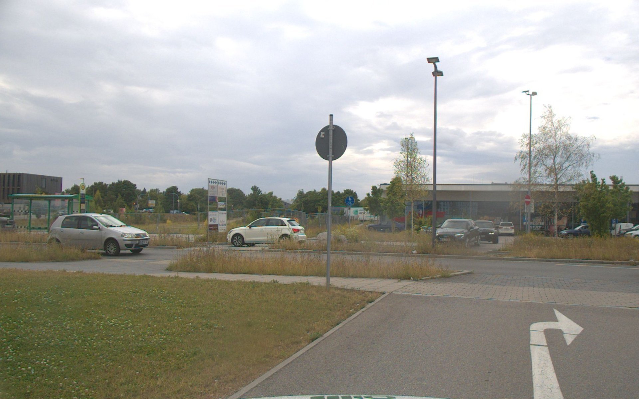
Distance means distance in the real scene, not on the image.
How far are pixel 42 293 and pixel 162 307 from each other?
229 centimetres

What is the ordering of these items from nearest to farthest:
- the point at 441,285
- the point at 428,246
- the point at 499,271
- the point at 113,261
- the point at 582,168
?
1. the point at 441,285
2. the point at 499,271
3. the point at 113,261
4. the point at 428,246
5. the point at 582,168

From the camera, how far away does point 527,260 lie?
18536mm

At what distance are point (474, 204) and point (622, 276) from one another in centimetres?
6397

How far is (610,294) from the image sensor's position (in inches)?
398

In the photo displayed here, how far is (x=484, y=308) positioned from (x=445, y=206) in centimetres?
7173

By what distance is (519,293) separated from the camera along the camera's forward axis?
9.98 meters

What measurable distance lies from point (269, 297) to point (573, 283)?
307 inches

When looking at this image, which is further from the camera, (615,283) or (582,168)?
(582,168)

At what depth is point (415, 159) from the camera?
35744 millimetres

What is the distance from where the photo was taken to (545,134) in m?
32.2

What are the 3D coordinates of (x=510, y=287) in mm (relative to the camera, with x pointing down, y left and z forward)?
(1801, -3856, 11153)

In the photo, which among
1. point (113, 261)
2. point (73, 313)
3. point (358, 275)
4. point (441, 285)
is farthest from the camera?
point (113, 261)

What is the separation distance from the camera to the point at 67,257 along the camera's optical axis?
16506mm

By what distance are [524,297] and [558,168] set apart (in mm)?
24084

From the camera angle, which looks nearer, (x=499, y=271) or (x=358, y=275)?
(x=358, y=275)

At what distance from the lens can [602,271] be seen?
1561 centimetres

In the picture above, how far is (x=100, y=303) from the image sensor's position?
767 cm

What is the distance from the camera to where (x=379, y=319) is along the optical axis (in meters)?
7.17

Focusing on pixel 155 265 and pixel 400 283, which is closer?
pixel 400 283

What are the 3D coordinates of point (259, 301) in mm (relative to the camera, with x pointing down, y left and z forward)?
(1528, 990, 8159)

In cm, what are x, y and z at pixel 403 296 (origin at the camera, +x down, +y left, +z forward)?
(160, -133, 904)

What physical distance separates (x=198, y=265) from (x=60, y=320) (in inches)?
300
